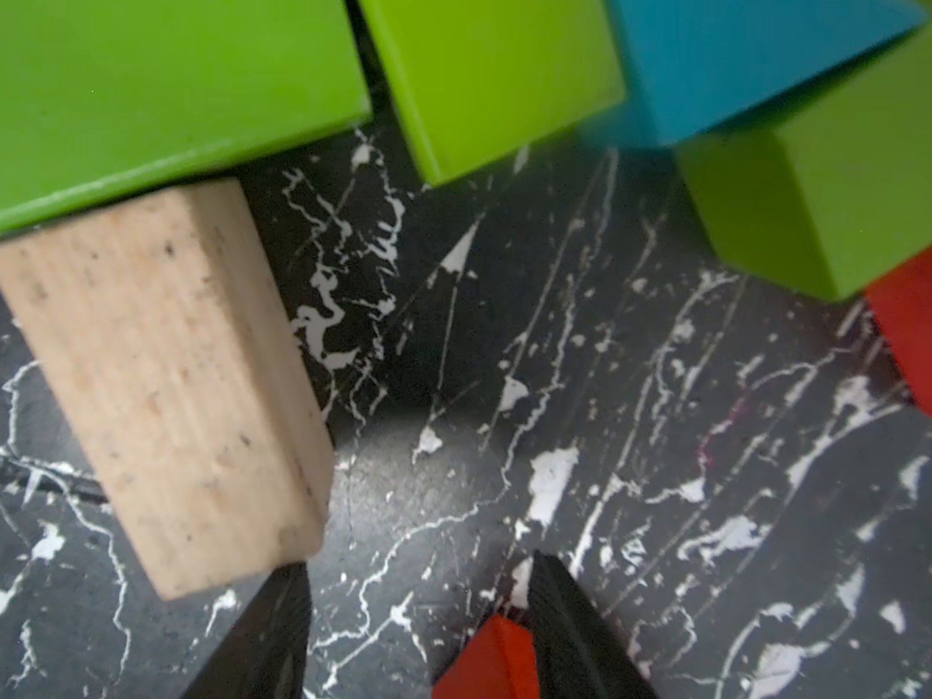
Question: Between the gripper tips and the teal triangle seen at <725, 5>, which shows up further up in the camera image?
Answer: the teal triangle seen at <725, 5>

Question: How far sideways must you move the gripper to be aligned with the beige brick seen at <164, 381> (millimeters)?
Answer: left: 41 millimeters

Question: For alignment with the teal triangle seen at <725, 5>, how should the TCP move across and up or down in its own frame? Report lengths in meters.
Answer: right: 0.040 meters / up: 0.091 meters

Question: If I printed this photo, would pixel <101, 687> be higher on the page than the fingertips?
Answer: no

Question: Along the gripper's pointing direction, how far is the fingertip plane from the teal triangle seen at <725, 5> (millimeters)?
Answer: ~14 millimeters

